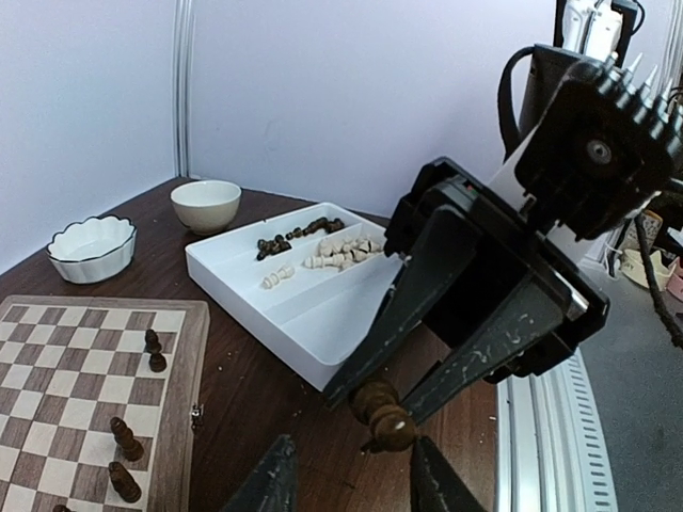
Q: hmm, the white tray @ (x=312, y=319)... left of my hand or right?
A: left
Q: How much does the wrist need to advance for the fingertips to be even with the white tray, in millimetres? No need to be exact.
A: about 282 mm
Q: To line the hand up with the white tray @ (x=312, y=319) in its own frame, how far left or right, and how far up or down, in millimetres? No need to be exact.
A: 49 mm to the left, then 135 mm down
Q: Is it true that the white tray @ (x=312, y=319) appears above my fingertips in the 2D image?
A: yes
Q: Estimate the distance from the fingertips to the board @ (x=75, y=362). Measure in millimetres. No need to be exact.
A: about 316 mm
